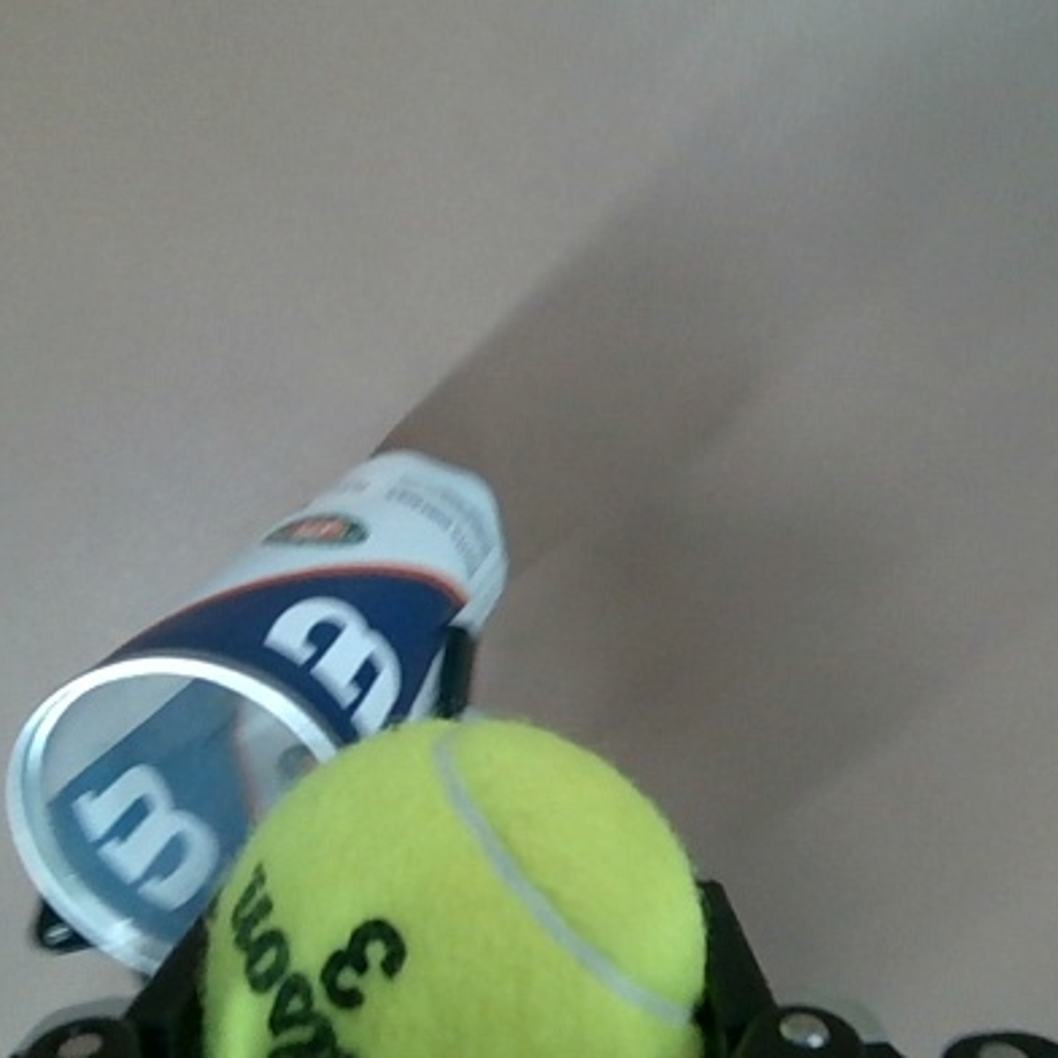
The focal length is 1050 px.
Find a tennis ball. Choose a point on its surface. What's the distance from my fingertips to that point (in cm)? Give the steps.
Where the fingertips would meet: pixel (469, 924), depth ≈ 16.4 cm
Tennis ball: pixel (457, 970), depth ≈ 11.0 cm
Ahead = object depth - fingertip depth = 11.0 - 16.4 = -5.4 cm
Right of the fingertips ≈ 0.2 cm
Down from the fingertips ≈ -1.5 cm
Distance = sqrt(ahead^2 + right^2 + down^2) = sqrt((-5.4)^2 + 0.2^2 + (-1.5)^2) = 5.6 cm
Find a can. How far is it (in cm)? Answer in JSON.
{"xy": [149, 767], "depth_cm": 25.6}
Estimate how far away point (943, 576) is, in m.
0.392
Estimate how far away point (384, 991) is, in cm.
10.9
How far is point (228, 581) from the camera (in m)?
0.249
